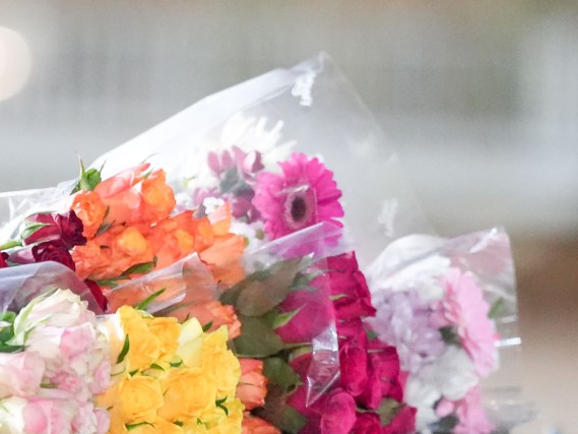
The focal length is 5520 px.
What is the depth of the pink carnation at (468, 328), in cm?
386.3
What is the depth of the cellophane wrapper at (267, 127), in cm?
391.1
